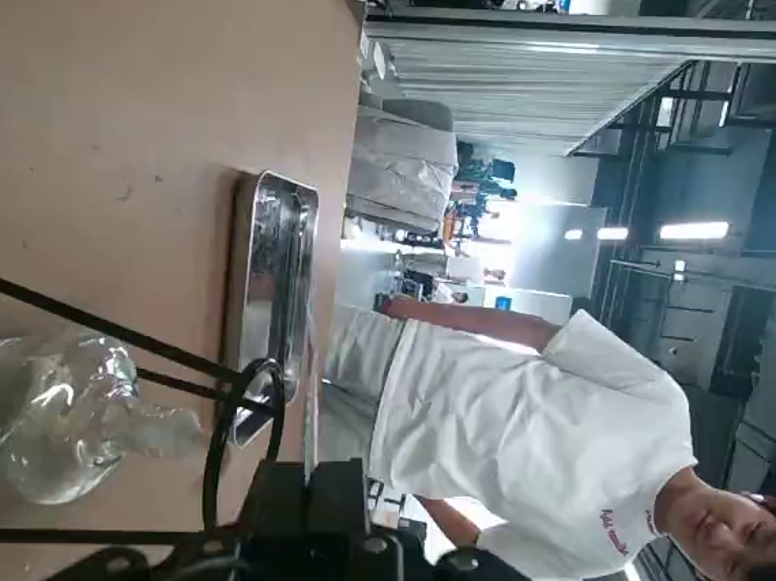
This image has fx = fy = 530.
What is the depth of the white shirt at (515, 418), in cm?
93.5
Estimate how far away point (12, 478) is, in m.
0.213
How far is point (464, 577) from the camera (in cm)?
9.1
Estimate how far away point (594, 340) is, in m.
1.000
